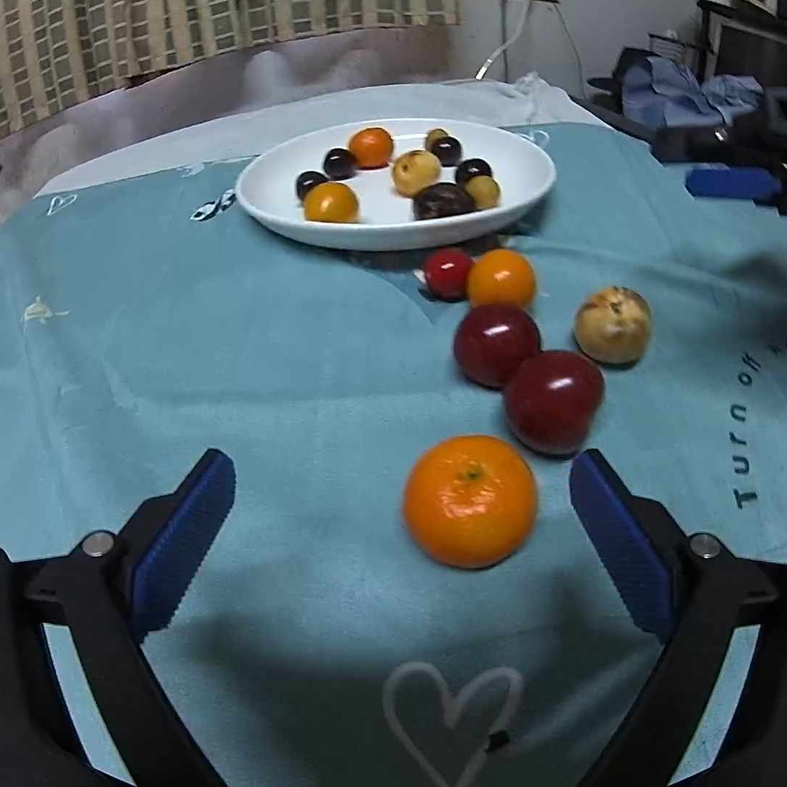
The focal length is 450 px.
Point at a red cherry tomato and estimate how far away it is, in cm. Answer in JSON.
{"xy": [448, 272], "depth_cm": 24.6}
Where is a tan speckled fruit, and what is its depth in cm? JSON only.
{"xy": [612, 325], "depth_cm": 19.7}
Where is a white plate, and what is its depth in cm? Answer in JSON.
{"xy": [517, 158], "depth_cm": 37.4}
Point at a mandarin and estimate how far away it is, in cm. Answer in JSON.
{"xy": [471, 501], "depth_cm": 12.7}
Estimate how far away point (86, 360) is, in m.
0.222
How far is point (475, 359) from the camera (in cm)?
19.3
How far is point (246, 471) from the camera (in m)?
0.173
